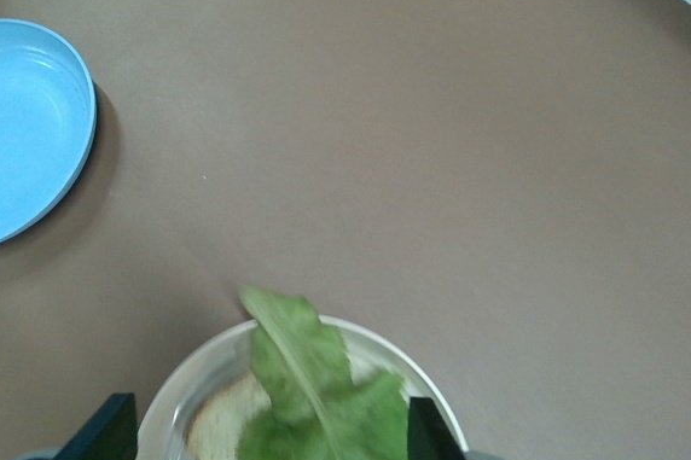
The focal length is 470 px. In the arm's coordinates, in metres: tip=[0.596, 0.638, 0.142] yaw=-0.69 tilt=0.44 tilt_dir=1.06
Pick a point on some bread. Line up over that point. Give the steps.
Bread: pixel (220, 423)
Where the gripper would land: (303, 401)
Gap right in the picture ≈ -0.052 m
Gap up in the picture ≈ -0.012 m
Picture right, in the arm's axes = (cos(yaw), sin(yaw)) = (cos(-0.69), sin(-0.69)) = (0.771, -0.637)
Picture up, in the arm's axes = (-sin(yaw), cos(yaw)) = (0.637, 0.771)
Move = gap right × picture right + gap up × picture up = -0.052 × (0.771, -0.637) + (-0.012) × (0.637, 0.771) = (-0.048, 0.024) m
Target = tip + move = (0.596, 0.638) + (-0.048, 0.024) = (0.548, 0.662) m
Length of the move = √((-0.048)² + 0.024²) = 0.054 m
Lined up before moving (within 0.02 m)? 0.054 ≥ 0.02, so no
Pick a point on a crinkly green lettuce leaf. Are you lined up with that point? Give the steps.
Crinkly green lettuce leaf: pixel (321, 456)
Where the gripper would land: (303, 401)
Gap right in the picture ≈ 0.010 m
Gap up in the picture ≈ -0.029 m
Picture right, in the arm's axes = (cos(yaw), sin(yaw)) = (cos(-0.69), sin(-0.69)) = (0.771, -0.637)
Picture up, in the arm's axes = (-sin(yaw), cos(yaw)) = (0.637, 0.771)
Move = gap right × picture right + gap up × picture up = 0.010 × (0.771, -0.637) + (-0.029) × (0.637, 0.771) = (-0.011, -0.029) m
Target = tip + move = (0.596, 0.638) + (-0.011, -0.029) = (0.585, 0.609) m
Length of the move = √((-0.011)² + (-0.029)²) = 0.031 m
Lined up (within 0.02 m)? 0.031 ≥ 0.02, so no
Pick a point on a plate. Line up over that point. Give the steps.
Plate: pixel (5, 88)
Where the gripper would land: (303, 401)
Gap right in the picture ≈ -0.244 m
Gap up in the picture ≈ 0.246 m
Picture right, in the arm's axes = (cos(yaw), sin(yaw)) = (cos(-0.69), sin(-0.69)) = (0.771, -0.637)
Picture up, in the arm's axes = (-sin(yaw), cos(yaw)) = (0.637, 0.771)
Move = gap right × picture right + gap up × picture up = -0.244 × (0.771, -0.637) + 0.246 × (0.637, 0.771) = (-0.031, 0.345) m
Target = tip + move = (0.596, 0.638) + (-0.031, 0.345) = (0.565, 0.983) m
Length of the move = √((-0.031)² + 0.345²) = 0.346 m
Lined up before moving (within 0.02 m)? 0.346 ≥ 0.02, so no
